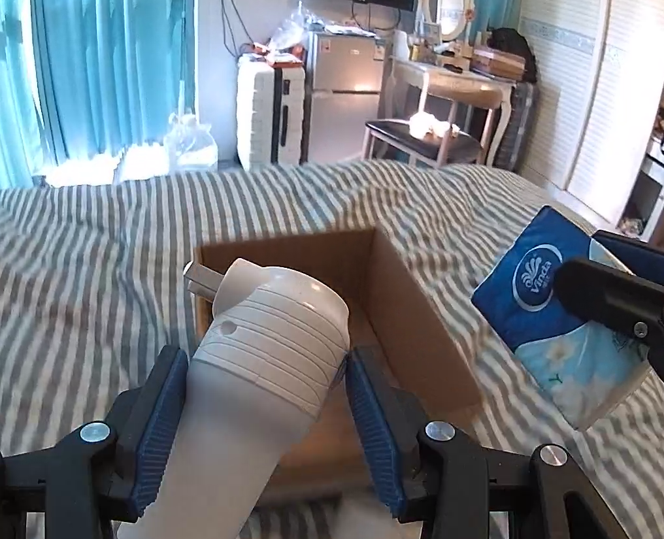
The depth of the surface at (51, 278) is 15.2in.
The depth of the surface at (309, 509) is 11.2in.
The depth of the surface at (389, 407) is 3.7in.
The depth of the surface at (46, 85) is 63.2in.
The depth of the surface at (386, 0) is 78.4in.
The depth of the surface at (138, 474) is 2.5in.
